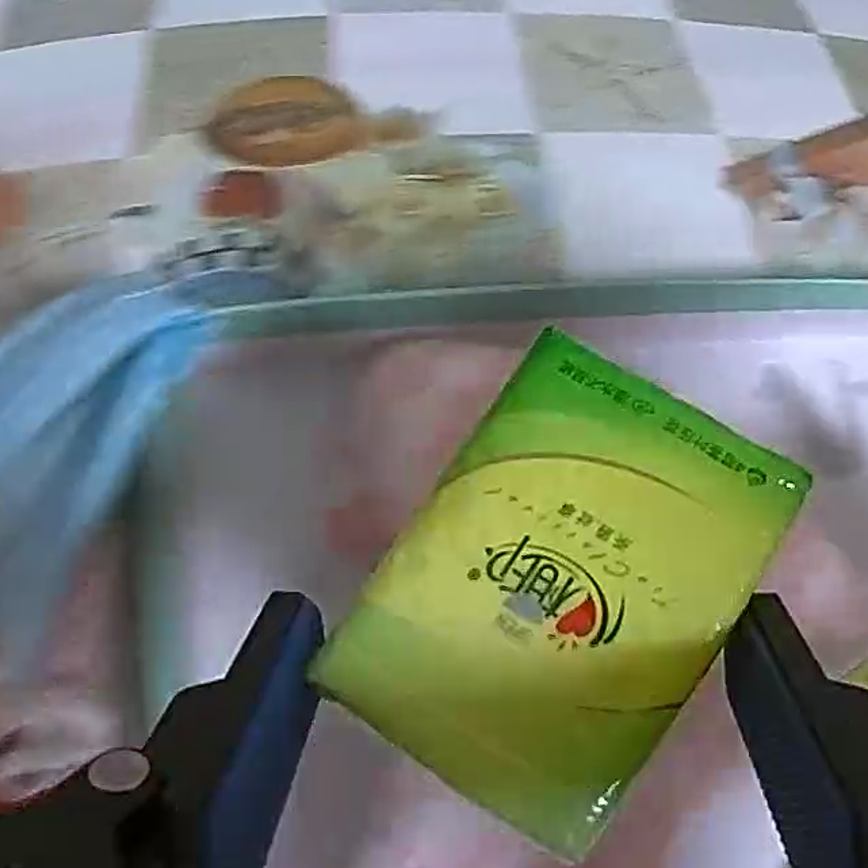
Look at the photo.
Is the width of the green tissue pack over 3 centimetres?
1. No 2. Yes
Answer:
2
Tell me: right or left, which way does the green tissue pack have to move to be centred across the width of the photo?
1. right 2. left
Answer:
2
